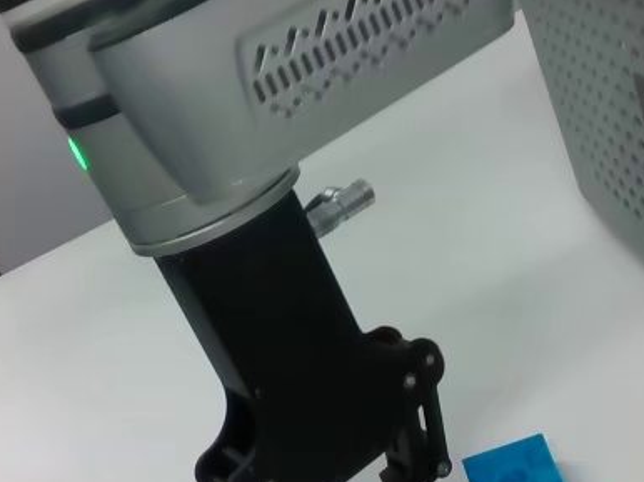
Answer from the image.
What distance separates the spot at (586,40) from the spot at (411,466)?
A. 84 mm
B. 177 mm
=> B
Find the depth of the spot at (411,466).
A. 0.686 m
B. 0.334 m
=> B
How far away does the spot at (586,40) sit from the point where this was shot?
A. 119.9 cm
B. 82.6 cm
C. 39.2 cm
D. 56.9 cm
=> C
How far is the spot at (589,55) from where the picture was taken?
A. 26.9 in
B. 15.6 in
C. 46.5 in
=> B
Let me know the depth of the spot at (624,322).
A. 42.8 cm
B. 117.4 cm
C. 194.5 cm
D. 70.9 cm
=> A
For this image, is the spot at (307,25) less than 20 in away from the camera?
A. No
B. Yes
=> B
